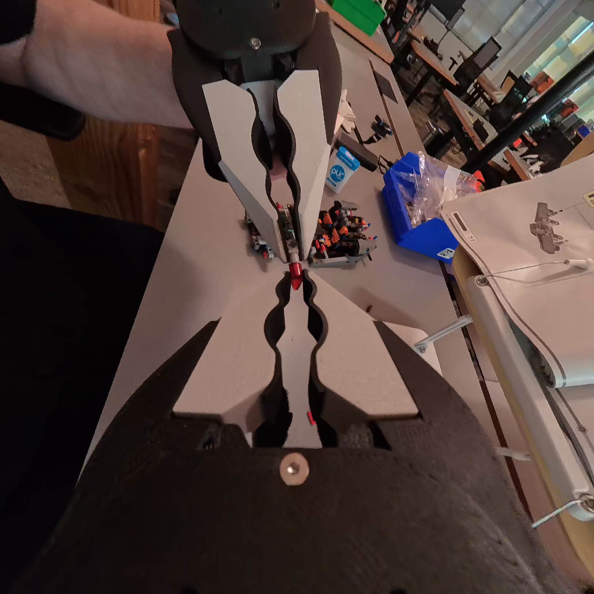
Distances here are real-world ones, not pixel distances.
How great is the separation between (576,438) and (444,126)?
5009mm

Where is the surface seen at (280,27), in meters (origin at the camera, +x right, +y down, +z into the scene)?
(-0.009, -0.143, 0.132)

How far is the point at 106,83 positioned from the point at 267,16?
0.21 metres

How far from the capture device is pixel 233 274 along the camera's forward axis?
0.34m

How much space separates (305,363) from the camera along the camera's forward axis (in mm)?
330

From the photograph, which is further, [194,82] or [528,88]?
[528,88]

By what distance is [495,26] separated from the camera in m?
4.92

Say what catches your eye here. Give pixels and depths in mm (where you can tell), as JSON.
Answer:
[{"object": "white-and-blue tub", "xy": [342, 170], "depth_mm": 508}, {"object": "blue plastic bin", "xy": [414, 218]}, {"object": "grey tabletop", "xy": [225, 289], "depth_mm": 327}, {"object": "partly built lego model", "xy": [341, 234], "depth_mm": 428}, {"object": "grey connector", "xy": [292, 255], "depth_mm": 145}]

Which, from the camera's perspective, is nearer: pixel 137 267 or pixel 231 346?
pixel 231 346

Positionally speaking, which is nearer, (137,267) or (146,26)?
(146,26)

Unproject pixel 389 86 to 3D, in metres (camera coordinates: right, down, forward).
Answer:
(0.449, -1.019, 1.205)

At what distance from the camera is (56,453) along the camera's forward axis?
0.20 m

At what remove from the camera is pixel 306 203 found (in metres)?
0.14

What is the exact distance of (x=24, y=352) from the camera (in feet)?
0.61

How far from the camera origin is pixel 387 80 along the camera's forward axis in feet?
4.08

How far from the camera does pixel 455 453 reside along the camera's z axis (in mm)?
56

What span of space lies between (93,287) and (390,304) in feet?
1.45

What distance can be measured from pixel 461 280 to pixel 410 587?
0.32 metres
